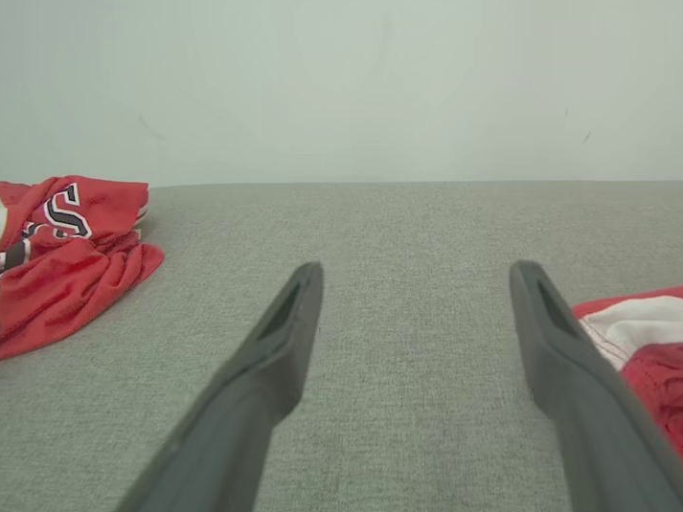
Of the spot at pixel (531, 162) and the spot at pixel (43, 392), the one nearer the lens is the spot at pixel (43, 392).
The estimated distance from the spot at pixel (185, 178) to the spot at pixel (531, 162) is 51.1 cm.
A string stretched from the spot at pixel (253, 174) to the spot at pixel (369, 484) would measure 57.4 cm.
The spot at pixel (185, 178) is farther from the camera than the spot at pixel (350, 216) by 32.1 cm.
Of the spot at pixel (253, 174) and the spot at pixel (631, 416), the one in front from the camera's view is the spot at pixel (631, 416).
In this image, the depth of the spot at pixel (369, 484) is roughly 20.4 cm.
